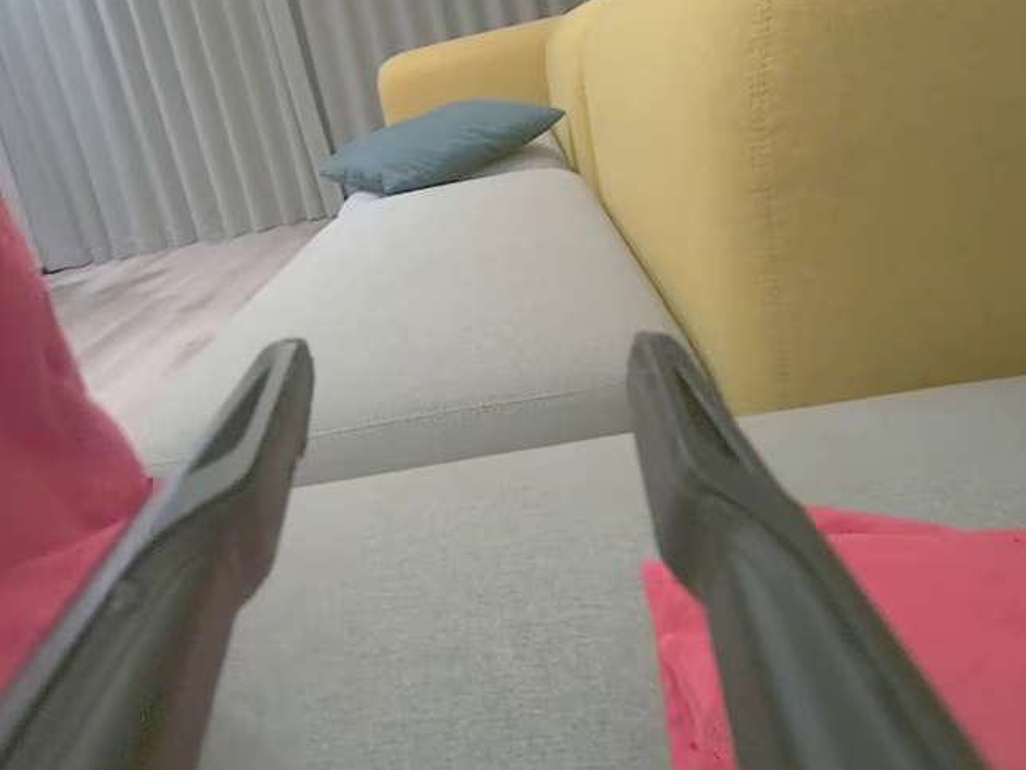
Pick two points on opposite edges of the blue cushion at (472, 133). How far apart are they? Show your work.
Physical size ≈ 52.0 cm
Endpoints: (341, 183), (547, 106)
Size in the image = √((547 − 341)² + (183 − 106)²) = 220 px
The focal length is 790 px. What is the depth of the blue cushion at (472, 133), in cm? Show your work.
Depth = focal length × physical size ÷ size in the image = 790 × 52.0 ÷ 220 = 186.7 cm
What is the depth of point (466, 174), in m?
1.782
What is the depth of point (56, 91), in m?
3.884
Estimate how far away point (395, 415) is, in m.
0.666
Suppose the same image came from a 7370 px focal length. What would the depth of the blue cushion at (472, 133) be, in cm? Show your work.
Depth = focal length × physical size ÷ size in the image = 7370 × 52.0 ÷ 220 = 1742.0 cm
